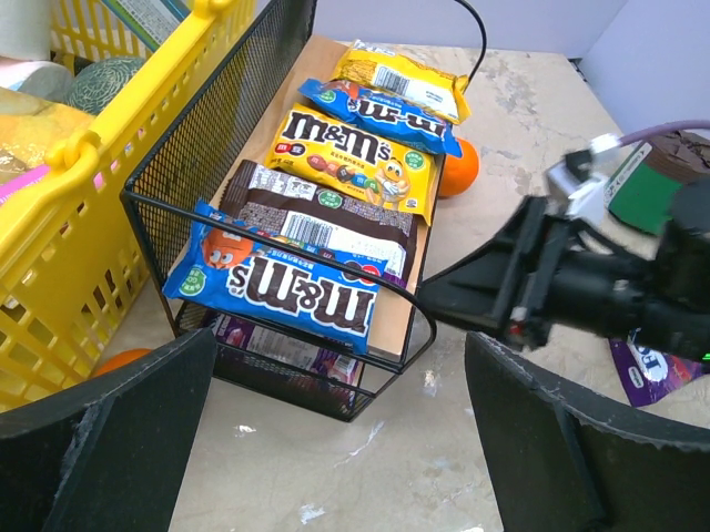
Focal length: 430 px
Which is at less depth: the surface at x=597, y=105 or the surface at x=259, y=481?
=> The surface at x=259, y=481
Which is at less depth: the surface at x=653, y=243 or the surface at x=569, y=124?
=> The surface at x=653, y=243
Which is at less depth: the surface at x=495, y=223 or the surface at x=161, y=109?
=> The surface at x=161, y=109
What depth would a depth sensor at the camera report for the surface at x=52, y=142?
=> 0.318 metres
